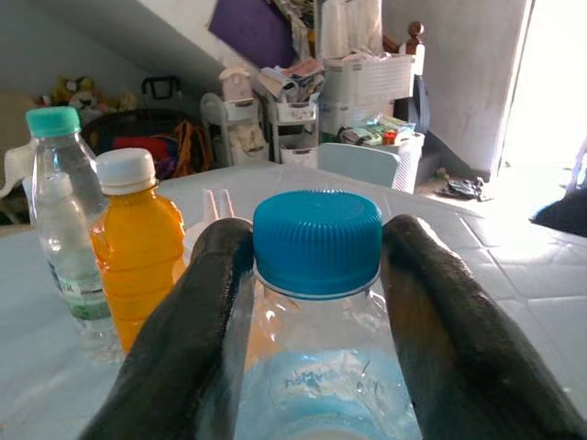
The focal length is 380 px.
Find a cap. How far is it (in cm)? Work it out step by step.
Location: (316, 238)
Endpoints: (253, 244), (381, 244)
Size in pixels = 381 − 253 = 128 px
True size ≈ 3.1 cm
Depth = focal length × true size ÷ size in pixels = 380 × 3.1 ÷ 128 = 9.2 cm
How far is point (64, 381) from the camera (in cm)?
29.9
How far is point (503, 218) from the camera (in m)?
0.57
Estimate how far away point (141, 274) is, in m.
0.23
